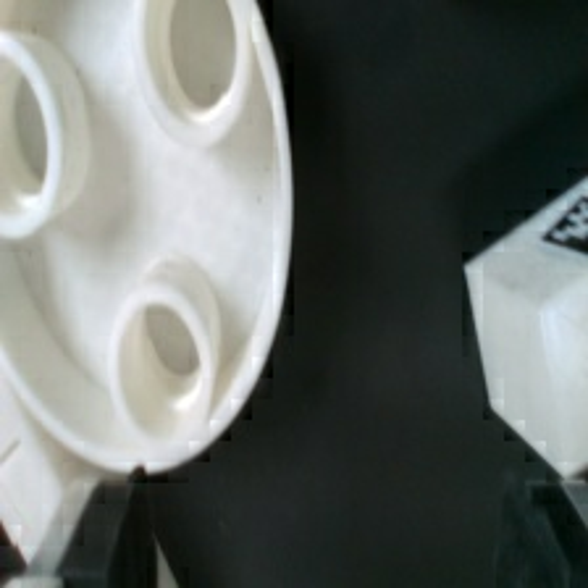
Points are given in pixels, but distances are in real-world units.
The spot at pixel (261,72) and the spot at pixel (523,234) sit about 10 cm from each other.
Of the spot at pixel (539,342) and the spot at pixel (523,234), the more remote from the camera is the spot at pixel (523,234).
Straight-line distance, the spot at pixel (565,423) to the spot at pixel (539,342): 2 cm.
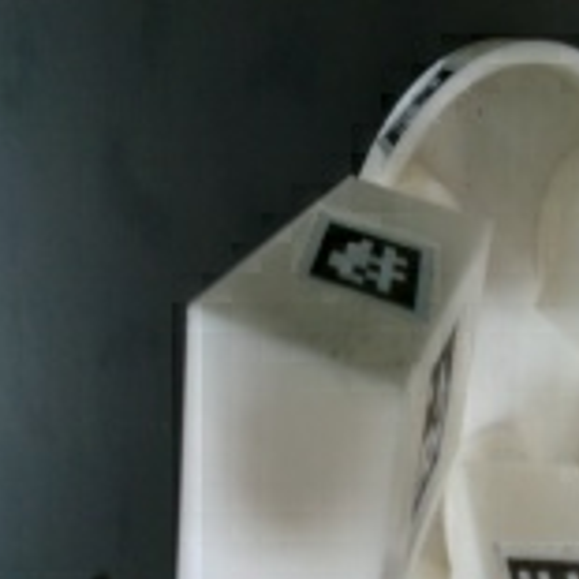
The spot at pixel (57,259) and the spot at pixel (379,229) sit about 11 cm from each other.
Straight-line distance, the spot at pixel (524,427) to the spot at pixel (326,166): 8 cm.
